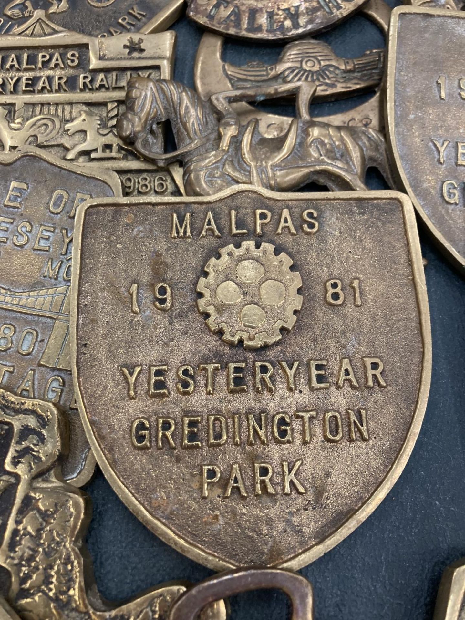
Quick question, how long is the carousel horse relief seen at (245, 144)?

2.7 inches

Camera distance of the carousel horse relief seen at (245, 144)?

7.3 inches

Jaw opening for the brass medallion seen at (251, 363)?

3.0 inches

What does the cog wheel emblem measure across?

0.9 inches

